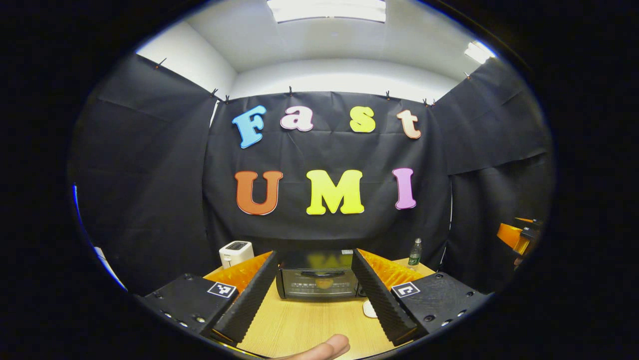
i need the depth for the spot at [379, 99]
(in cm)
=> It's about 107.0 cm away.
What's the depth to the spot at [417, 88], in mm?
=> Close to 1183 mm.
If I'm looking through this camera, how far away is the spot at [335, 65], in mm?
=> Its depth is about 1226 mm.
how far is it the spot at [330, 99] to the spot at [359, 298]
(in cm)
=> roughly 132.4 cm
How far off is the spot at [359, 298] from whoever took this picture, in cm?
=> Around 41.6 cm.
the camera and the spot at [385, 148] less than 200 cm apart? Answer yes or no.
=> yes
